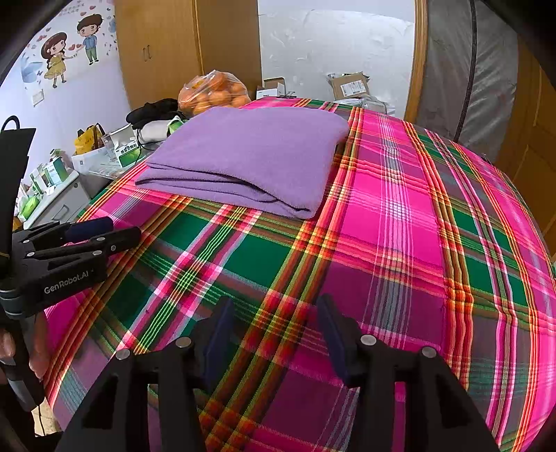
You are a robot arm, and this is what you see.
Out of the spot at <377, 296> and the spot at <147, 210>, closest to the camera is the spot at <377, 296>.
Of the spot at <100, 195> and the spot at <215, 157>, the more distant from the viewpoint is the spot at <100, 195>.
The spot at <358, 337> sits 7.8 cm from the camera.
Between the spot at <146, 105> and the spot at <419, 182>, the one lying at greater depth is the spot at <146, 105>.
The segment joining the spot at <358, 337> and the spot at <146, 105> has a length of 95.9 cm.
